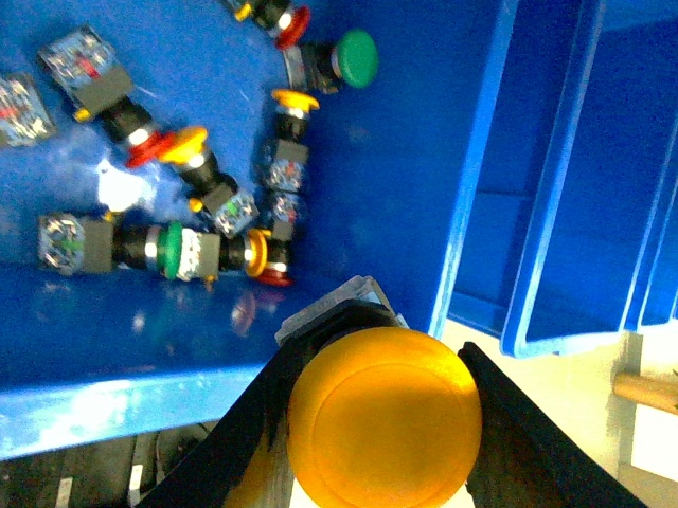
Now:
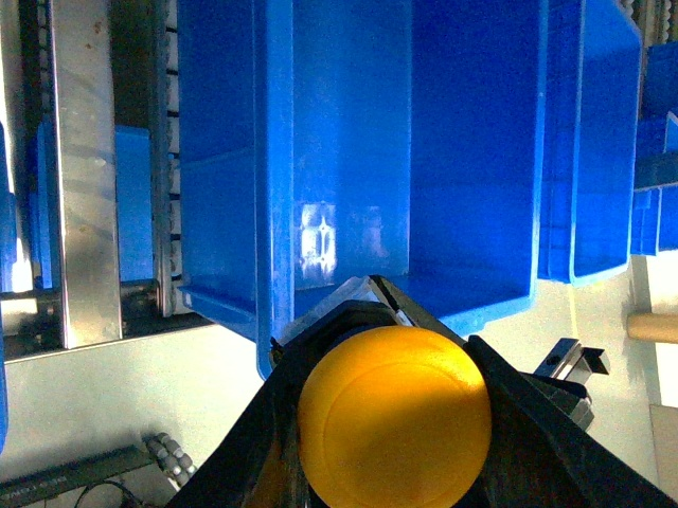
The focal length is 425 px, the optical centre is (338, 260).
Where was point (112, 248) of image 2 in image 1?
hidden
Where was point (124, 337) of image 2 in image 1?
hidden
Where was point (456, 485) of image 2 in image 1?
moved
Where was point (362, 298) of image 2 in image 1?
on the gripper
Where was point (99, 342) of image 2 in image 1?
hidden
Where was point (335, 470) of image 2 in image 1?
moved
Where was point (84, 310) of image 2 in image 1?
hidden
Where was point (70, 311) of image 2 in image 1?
hidden
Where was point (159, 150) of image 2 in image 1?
hidden
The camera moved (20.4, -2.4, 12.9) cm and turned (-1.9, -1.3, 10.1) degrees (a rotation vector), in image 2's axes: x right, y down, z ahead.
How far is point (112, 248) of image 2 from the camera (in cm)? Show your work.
In image 1: hidden, so can't triangulate
Depth ≈ 31.4 cm
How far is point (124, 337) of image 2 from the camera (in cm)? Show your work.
In image 1: hidden, so can't triangulate
Depth ≈ 33.1 cm
